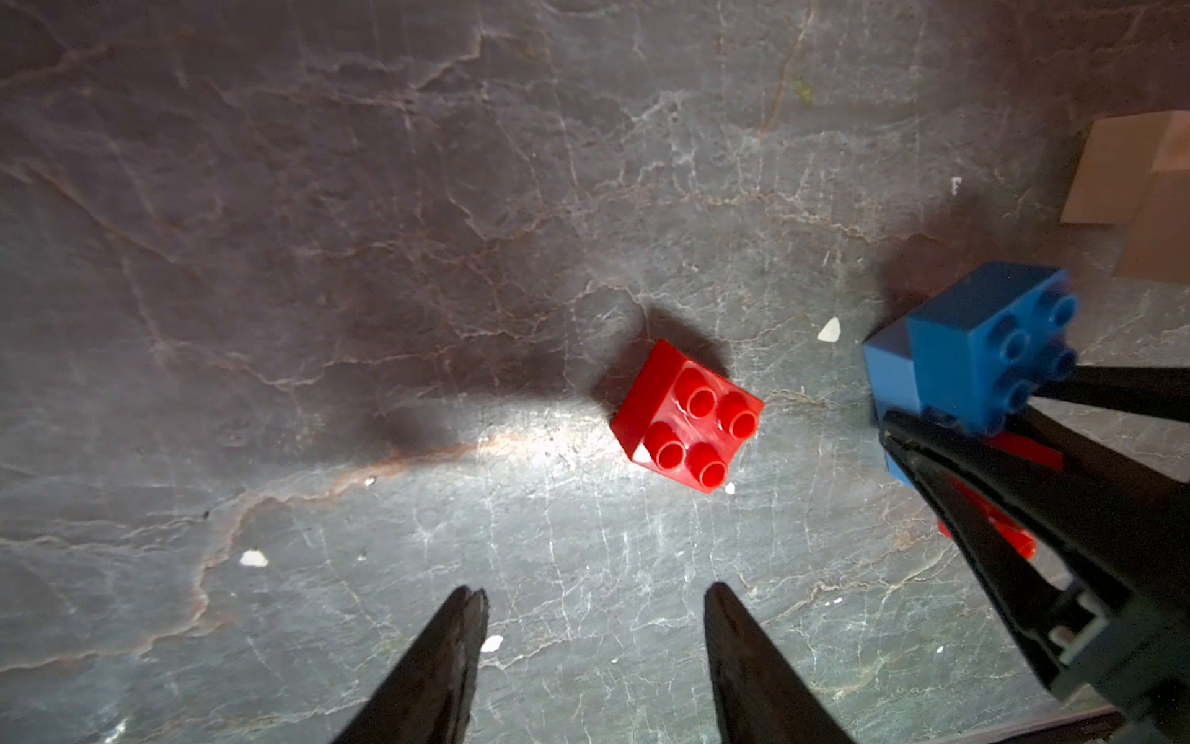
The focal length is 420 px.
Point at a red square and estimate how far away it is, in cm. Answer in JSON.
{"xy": [683, 422], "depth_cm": 11.8}
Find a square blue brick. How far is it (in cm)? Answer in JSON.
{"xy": [989, 347], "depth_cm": 11.6}
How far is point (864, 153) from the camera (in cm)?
12.7
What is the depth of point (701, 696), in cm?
19.1
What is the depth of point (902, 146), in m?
0.129
